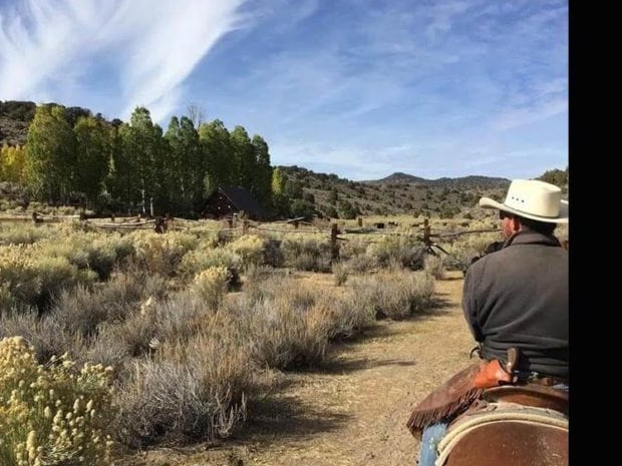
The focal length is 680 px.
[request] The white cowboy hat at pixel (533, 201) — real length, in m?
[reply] Around 0.34 m
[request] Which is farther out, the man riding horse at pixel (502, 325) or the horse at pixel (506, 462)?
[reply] The man riding horse
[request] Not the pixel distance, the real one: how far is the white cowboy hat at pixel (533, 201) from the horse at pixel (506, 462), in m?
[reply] Around 0.99 m
